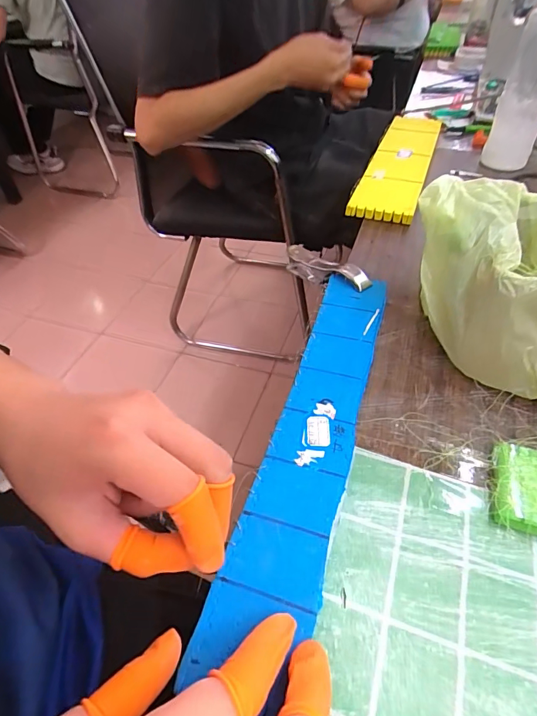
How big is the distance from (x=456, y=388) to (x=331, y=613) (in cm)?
19.5

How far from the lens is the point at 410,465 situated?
28.2cm

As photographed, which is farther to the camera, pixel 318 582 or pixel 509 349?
pixel 509 349

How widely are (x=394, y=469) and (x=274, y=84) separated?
71.3 centimetres

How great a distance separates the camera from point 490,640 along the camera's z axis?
8.41 inches

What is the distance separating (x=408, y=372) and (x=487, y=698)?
210 millimetres

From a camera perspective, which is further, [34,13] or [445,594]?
[34,13]

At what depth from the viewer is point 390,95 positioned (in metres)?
1.478

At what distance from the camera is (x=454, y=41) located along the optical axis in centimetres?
131.6

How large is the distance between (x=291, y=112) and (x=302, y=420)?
0.975 m

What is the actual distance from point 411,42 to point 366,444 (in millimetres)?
1833

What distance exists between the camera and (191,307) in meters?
1.556

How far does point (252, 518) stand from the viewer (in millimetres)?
248

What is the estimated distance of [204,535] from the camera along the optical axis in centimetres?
20.1

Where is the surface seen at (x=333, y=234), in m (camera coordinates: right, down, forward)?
(0.146, -0.277, 0.910)

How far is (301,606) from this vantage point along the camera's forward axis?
216mm

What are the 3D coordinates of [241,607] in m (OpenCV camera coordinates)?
(-0.014, 0.133, 0.216)

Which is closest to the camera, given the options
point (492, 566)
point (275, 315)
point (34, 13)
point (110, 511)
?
point (110, 511)

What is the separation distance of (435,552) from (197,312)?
4.531 ft

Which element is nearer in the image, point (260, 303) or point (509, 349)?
point (509, 349)

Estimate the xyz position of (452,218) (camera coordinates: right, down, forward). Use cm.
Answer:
(14.3, -10.8, 31.6)

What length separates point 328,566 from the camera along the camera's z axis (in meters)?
0.239

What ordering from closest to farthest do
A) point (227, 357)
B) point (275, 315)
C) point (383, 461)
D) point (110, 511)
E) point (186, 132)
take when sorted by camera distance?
1. point (110, 511)
2. point (383, 461)
3. point (186, 132)
4. point (227, 357)
5. point (275, 315)
